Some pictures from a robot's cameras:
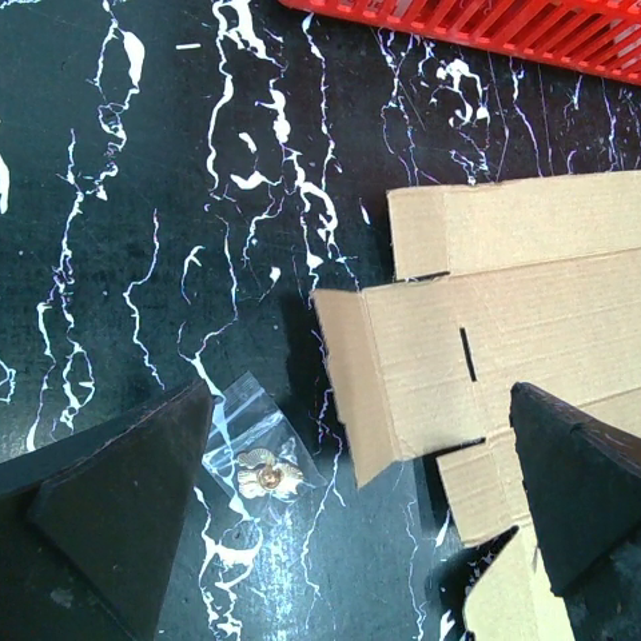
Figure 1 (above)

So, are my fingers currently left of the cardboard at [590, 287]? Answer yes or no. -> Yes.
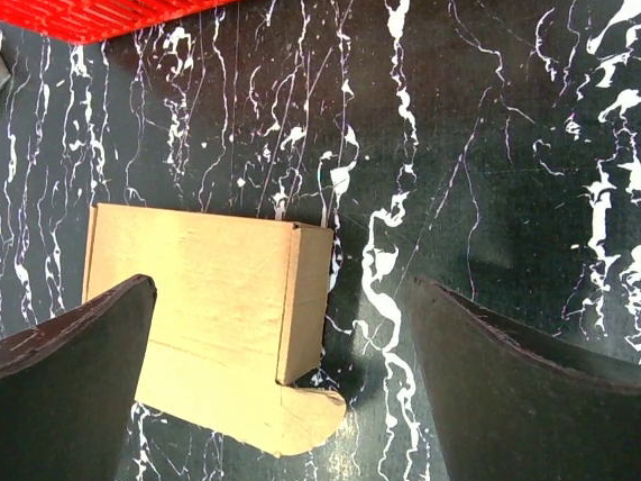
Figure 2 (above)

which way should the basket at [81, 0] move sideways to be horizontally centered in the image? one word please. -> Right.
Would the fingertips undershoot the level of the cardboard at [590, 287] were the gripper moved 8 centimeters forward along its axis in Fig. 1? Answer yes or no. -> Yes.
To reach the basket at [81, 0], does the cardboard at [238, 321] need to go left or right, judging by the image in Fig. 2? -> Left.
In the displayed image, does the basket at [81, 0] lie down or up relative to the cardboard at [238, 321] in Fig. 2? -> Up.
